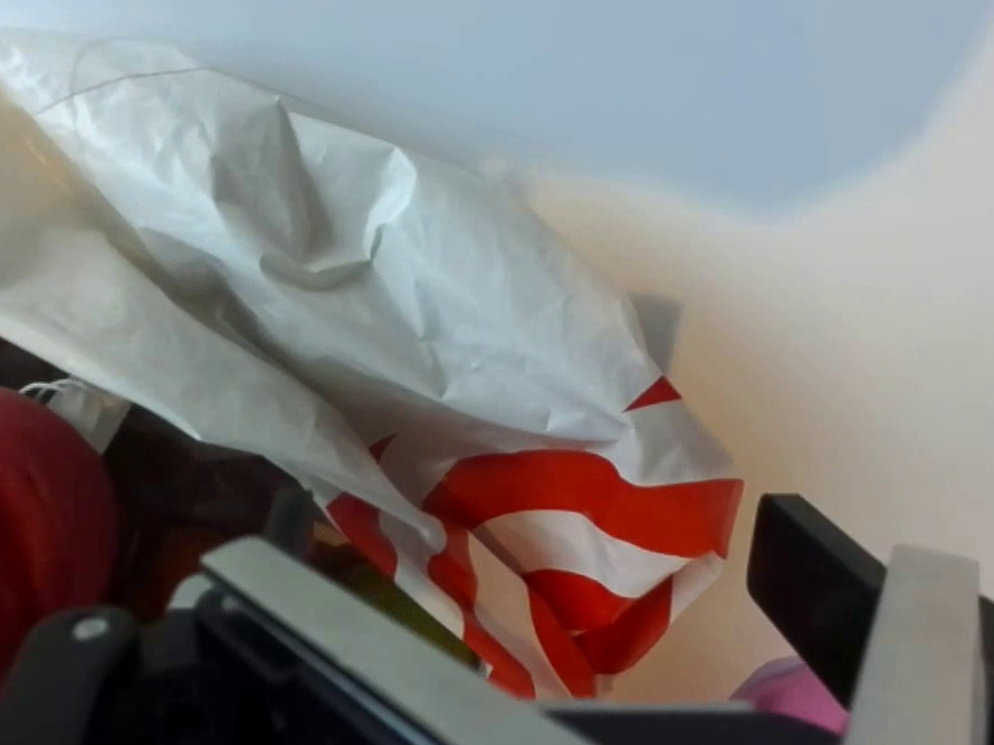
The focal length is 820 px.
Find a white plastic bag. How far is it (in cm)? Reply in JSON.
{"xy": [266, 271], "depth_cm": 20.4}
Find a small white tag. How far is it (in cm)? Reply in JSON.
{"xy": [87, 406], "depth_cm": 21.3}
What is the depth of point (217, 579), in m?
0.115
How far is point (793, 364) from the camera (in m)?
0.272
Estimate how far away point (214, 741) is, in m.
0.113
